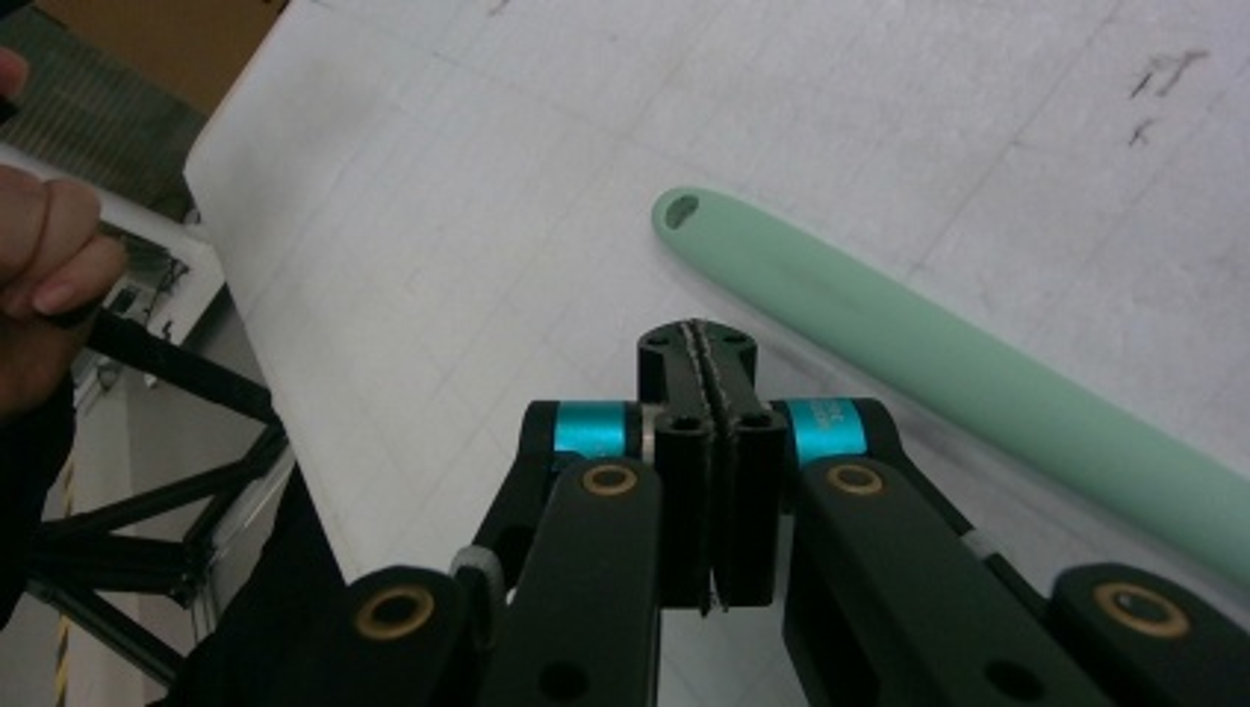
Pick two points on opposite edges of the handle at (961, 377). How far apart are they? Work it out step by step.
Physical span ≈ 1.3 cm
Edge pixels: (942, 412), (987, 333)
Apparent span = √((987 − 942)² + (412 − 333)²) = 91 px
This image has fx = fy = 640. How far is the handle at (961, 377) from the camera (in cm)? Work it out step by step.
Distance = focal length × physical span ÷ apparent span = 640 × 1.3 ÷ 91 = 9.1 cm
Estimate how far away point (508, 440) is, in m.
0.14
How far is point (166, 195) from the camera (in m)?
2.40
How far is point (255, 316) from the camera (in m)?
0.24
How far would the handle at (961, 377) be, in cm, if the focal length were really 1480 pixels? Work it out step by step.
Distance = focal length × physical span ÷ apparent span = 1480 × 1.3 ÷ 91 = 21.1 cm
